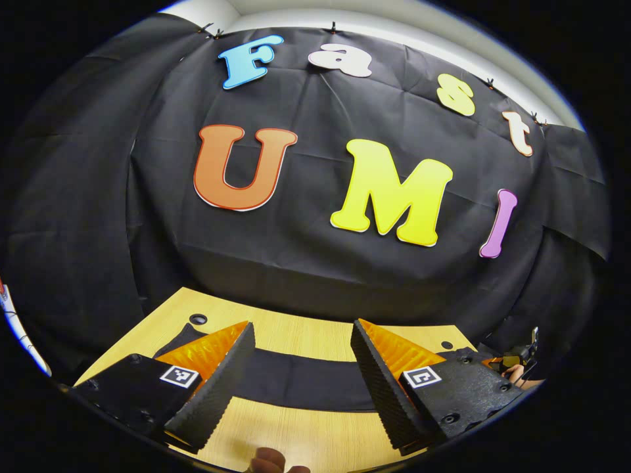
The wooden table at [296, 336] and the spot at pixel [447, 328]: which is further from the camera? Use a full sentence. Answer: Comparing the spot at pixel [447, 328] and the wooden table at [296, 336], the more distant object is the spot at pixel [447, 328].
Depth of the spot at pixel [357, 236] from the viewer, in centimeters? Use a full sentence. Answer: The z-distance from the camera to the spot at pixel [357, 236] is 59.1 cm.
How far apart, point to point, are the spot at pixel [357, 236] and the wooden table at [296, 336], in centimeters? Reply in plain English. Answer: Straight-line distance, the spot at pixel [357, 236] to the wooden table at [296, 336]: 37.2 cm.
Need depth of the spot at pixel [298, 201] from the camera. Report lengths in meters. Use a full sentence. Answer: The z-distance from the camera to the spot at pixel [298, 201] is 0.577 m.
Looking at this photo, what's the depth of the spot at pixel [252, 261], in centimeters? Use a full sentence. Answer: The spot at pixel [252, 261] sits 61.0 cm from the camera.
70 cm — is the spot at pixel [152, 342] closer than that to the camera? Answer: Yes.
